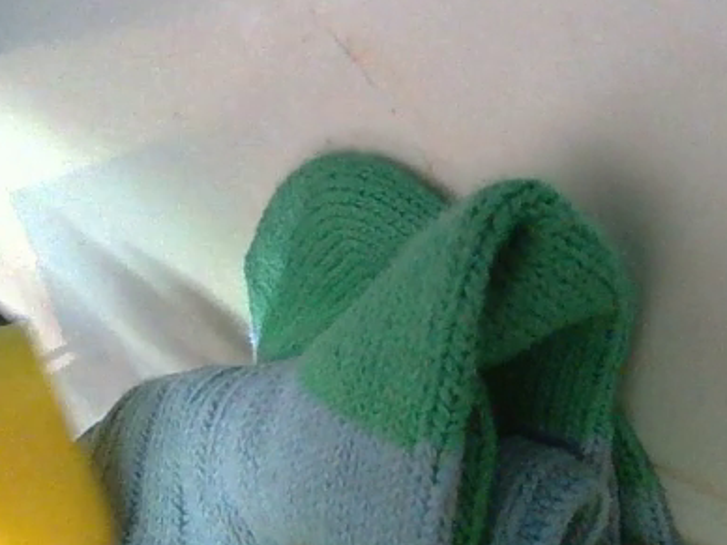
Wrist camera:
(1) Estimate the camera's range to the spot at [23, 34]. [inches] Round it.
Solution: 7 in
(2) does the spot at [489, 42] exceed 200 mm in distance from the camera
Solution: no
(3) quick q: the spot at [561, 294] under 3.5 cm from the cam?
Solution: no
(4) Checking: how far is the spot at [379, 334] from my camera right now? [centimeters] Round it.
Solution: 7 cm
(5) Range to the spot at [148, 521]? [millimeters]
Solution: 111 mm
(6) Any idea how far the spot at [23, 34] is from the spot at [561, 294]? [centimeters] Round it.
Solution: 15 cm
